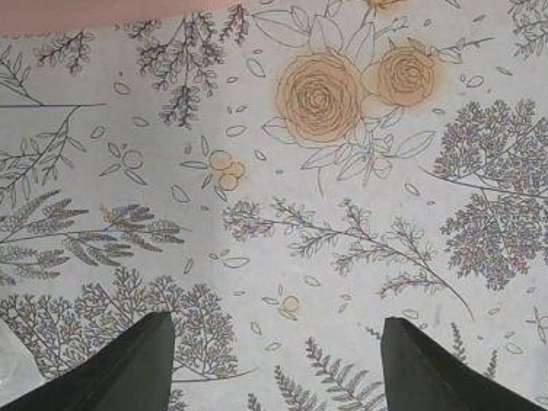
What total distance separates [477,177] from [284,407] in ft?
0.463

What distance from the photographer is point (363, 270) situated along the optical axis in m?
0.289

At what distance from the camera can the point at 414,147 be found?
28.7cm

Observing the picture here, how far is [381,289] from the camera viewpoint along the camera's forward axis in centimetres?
29.1

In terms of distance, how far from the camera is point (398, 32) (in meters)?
0.281

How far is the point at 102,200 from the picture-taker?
0.874 ft

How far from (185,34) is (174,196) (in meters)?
0.067

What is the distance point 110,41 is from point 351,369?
18.1cm

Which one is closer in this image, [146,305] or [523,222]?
[146,305]

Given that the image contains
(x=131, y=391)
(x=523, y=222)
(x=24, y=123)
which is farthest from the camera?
(x=523, y=222)

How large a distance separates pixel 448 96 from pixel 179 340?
164 millimetres

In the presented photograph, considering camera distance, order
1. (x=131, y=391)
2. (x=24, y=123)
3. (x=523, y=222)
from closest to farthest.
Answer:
(x=131, y=391) → (x=24, y=123) → (x=523, y=222)

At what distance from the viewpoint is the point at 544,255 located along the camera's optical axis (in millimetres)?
304

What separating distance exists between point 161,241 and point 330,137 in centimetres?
8.7

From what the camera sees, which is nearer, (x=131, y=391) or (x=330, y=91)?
(x=131, y=391)

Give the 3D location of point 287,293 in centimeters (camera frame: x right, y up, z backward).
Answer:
(0.6, -4.0, -28.4)

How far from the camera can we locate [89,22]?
24.1 cm

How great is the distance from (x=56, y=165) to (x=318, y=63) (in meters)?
0.119

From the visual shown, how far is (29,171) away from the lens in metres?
0.260

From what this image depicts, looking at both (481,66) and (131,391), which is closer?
(131,391)

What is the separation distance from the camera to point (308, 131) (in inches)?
10.96

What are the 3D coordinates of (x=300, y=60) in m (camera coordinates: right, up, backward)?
(0.012, 0.062, -0.275)

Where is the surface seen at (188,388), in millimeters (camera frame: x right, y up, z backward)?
(-39, -83, -281)
